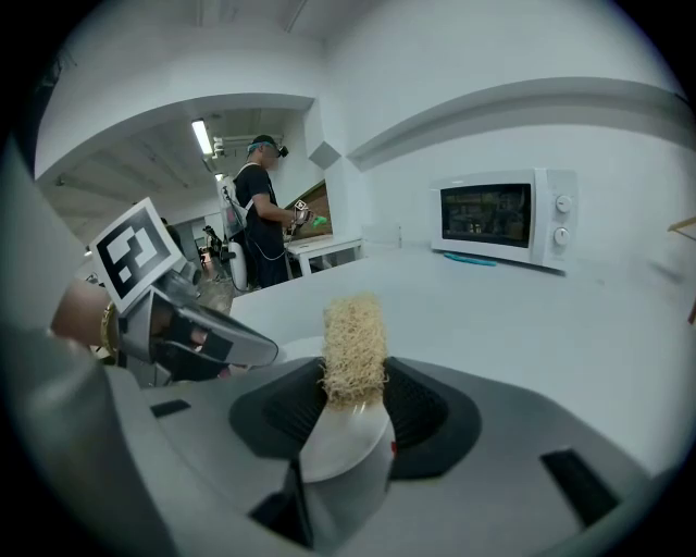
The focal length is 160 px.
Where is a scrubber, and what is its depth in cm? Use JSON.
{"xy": [353, 345], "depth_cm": 10.0}
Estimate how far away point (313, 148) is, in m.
1.293
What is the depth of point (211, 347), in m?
0.107
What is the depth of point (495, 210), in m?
0.339
